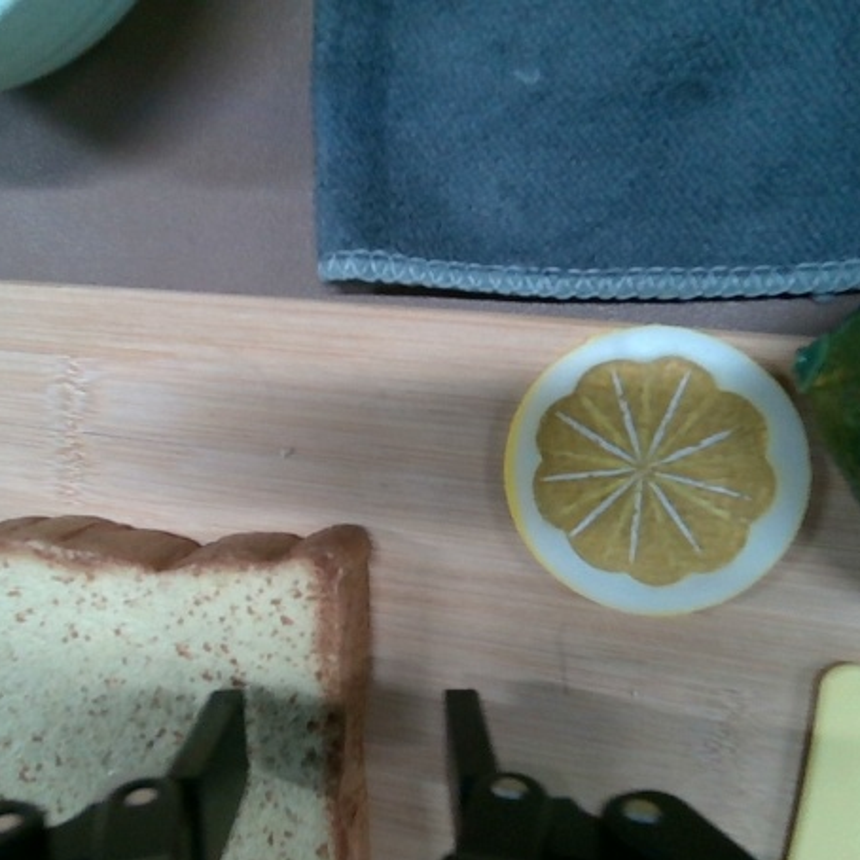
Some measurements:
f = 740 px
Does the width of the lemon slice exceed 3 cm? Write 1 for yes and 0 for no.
1
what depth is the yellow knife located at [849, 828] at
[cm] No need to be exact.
15
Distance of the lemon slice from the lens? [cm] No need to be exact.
15
